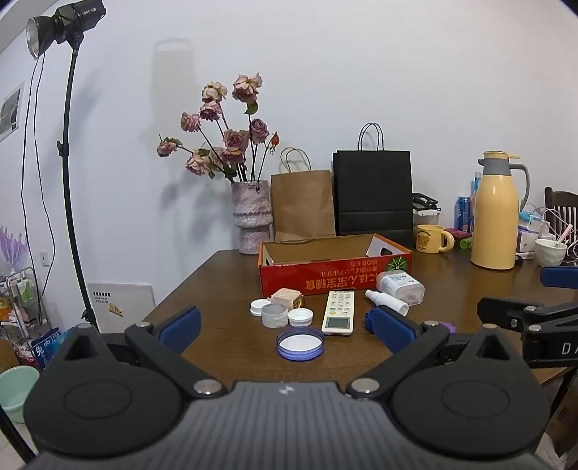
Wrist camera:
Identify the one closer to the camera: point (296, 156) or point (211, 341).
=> point (211, 341)
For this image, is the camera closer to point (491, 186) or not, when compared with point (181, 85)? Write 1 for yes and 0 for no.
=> 1
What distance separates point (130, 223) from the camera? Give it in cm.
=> 102.4
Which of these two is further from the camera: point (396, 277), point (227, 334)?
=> point (396, 277)
